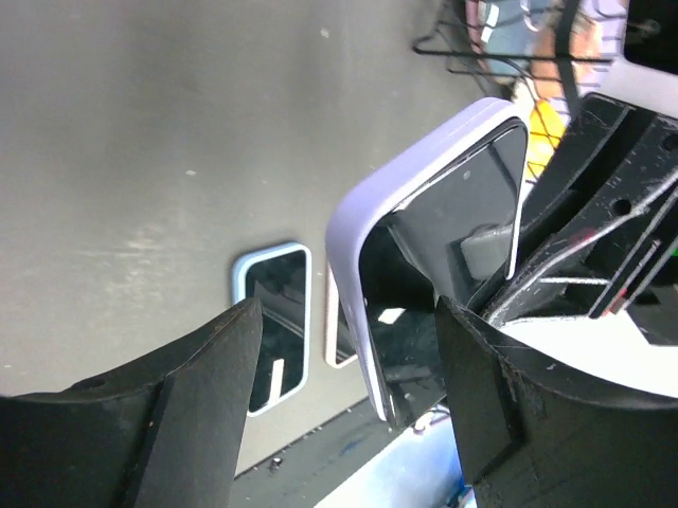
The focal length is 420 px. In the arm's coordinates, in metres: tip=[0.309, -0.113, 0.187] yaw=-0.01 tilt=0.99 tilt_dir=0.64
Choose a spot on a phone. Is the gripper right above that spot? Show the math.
Phone: at (273, 274)
Where the gripper would land: (347, 307)
Error right in the picture ≈ 0.100 m (measured parallel to the ground, though from here the point appears left of the landing spot)
Error up in the picture ≈ -0.061 m (measured parallel to the ground, though from here the point appears above the landing spot)
Picture right, in the arm's axes = (cos(yaw), sin(yaw)) = (cos(-0.01), sin(-0.01)) = (1.000, -0.010)
Picture up, in the arm's axes = (-sin(yaw), cos(yaw)) = (0.010, 1.000)
Move = error right · picture right + error up · picture up = 0.100 · (1.000, -0.010) + (-0.061) · (0.010, 1.000) = (0.099, -0.062) m
New position = tip + move = (0.309, -0.113) + (0.099, -0.062) = (0.408, -0.175) m
Distance to move = √(0.099² + (-0.062)²) = 0.117 m
Lined up (within 0.02 m)? 0.117 ≥ 0.02, so no
